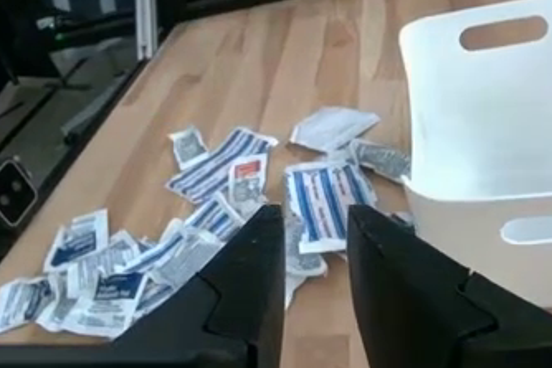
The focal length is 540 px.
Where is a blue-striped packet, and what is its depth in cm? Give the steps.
Location: (200, 180)
Opposite edges: (182, 195), (260, 135)
Size in the image = sqrt((260 - 182)**2 + (195 - 135)**2) = 98 px
Real size ~ 8.5 cm
Distance from the camera = focal length * real size / size in the image = 540 * 8.5 / 98 = 46.8 cm
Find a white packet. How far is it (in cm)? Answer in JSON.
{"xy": [23, 294], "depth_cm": 36.7}
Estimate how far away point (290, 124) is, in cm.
47.3
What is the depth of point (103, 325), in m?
0.316
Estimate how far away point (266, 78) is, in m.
0.563
